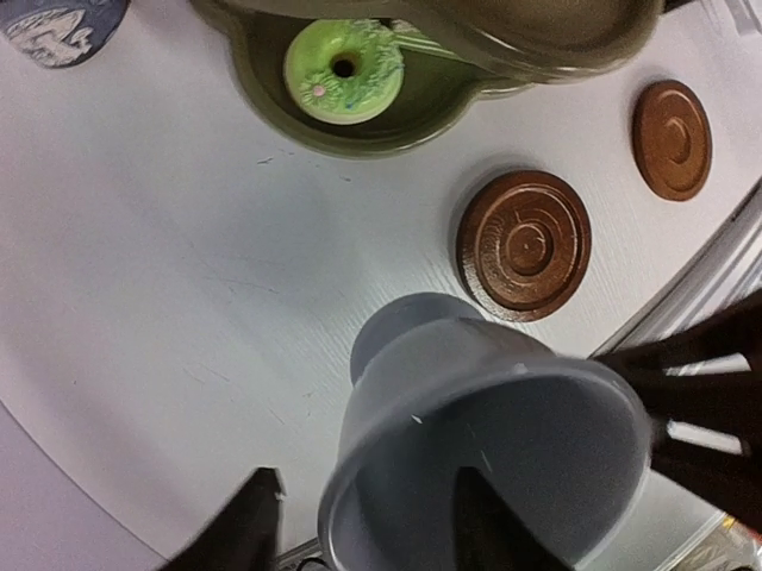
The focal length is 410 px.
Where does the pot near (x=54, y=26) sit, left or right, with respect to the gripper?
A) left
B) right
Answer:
A) left
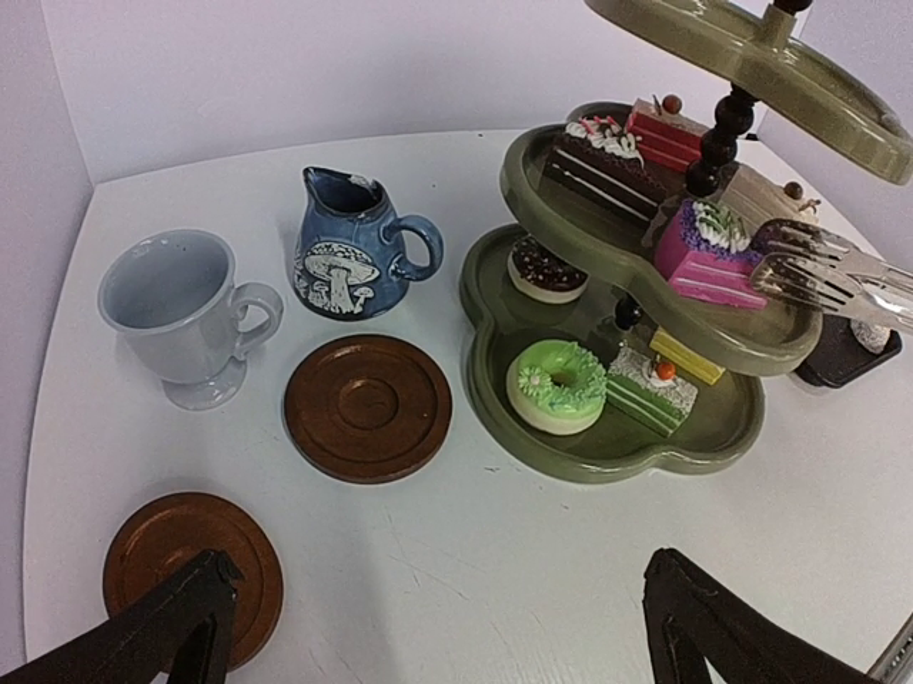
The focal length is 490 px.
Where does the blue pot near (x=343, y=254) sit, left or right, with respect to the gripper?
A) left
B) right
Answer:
A) left
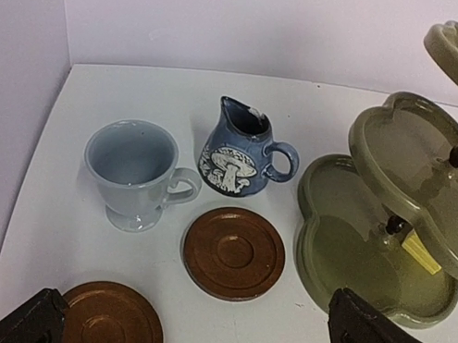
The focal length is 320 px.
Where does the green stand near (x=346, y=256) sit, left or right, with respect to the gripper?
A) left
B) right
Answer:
B) right
